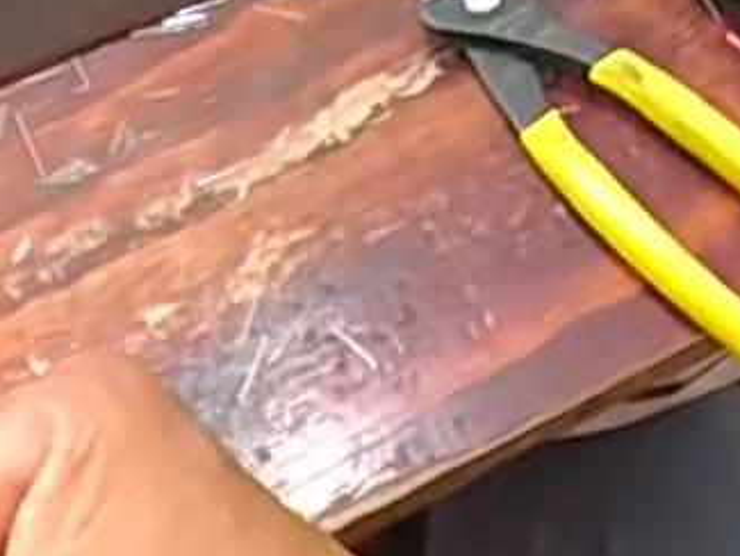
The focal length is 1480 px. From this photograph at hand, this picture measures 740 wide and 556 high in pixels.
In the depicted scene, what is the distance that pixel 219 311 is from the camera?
0.384 meters

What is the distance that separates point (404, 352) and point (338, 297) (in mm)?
23

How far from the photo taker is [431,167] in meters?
0.399

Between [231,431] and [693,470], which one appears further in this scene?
[693,470]

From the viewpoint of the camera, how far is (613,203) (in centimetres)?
37.4

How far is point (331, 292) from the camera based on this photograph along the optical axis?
1.262ft

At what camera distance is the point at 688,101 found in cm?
38.2

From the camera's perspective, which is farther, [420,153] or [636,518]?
[636,518]

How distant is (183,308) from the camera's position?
0.385 m

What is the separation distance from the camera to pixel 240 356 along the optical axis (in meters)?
0.378

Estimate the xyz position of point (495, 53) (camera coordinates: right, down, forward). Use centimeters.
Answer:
(3.4, -6.1, 40.5)

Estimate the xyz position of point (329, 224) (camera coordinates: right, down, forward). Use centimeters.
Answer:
(-1.0, -1.4, 39.3)

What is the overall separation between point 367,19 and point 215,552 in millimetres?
222

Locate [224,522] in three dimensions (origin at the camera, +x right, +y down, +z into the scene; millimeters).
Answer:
(-23, 39, 238)

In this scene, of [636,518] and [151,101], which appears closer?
[151,101]

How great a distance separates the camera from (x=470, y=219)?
0.391 meters

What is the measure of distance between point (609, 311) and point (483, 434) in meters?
0.045

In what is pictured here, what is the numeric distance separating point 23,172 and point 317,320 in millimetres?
91

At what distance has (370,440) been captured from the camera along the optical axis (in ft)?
1.203

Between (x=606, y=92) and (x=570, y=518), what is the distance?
149mm

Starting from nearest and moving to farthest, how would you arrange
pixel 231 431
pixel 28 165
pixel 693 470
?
pixel 231 431, pixel 28 165, pixel 693 470

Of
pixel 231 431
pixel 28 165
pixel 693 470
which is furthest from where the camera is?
pixel 693 470

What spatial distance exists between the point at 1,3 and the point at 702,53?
0.633 feet
